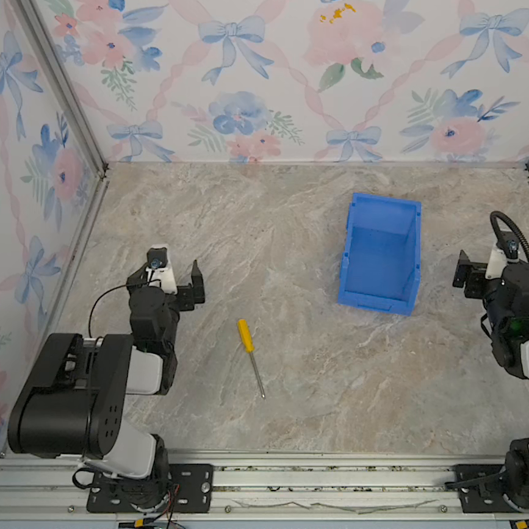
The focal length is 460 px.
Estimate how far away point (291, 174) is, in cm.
120.8
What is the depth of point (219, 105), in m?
1.12
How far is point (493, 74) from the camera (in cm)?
104.5
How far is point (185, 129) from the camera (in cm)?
117.2
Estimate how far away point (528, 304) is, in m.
0.69
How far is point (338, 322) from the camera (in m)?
0.94
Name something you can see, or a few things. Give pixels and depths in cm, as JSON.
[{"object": "blue plastic bin", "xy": [383, 243], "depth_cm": 106.4}]
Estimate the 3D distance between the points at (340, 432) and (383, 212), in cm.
54.1
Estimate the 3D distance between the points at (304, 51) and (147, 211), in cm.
54.0
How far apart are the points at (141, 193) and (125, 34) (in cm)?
38.8
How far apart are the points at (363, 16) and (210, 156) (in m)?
0.53
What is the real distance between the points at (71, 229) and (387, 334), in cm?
80.2
